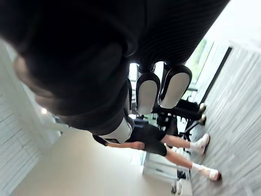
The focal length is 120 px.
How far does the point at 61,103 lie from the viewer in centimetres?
6.9

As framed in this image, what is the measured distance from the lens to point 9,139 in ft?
5.438

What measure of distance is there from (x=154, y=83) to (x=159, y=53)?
0.113 ft

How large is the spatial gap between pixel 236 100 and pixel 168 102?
1356 mm

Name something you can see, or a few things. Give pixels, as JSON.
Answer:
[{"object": "seated person", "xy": [159, 141]}]

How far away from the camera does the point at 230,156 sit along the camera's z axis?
1048mm

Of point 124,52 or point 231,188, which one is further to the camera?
point 231,188

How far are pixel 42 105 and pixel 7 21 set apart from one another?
1.96 inches

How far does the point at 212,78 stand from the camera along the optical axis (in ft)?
5.215

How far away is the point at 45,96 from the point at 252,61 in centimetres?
145.1

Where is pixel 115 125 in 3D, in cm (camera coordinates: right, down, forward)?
(-1.1, 2.0, 10.9)

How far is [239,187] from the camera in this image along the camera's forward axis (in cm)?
88.8

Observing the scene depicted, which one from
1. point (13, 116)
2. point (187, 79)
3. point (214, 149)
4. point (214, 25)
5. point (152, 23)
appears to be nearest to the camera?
point (152, 23)

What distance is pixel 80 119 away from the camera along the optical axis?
3.39 inches

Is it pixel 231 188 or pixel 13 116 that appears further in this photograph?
pixel 13 116

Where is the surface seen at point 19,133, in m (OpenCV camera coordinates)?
(-1.588, 0.453, 1.789)

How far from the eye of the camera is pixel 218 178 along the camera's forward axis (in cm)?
113.8

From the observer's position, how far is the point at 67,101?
0.220 feet
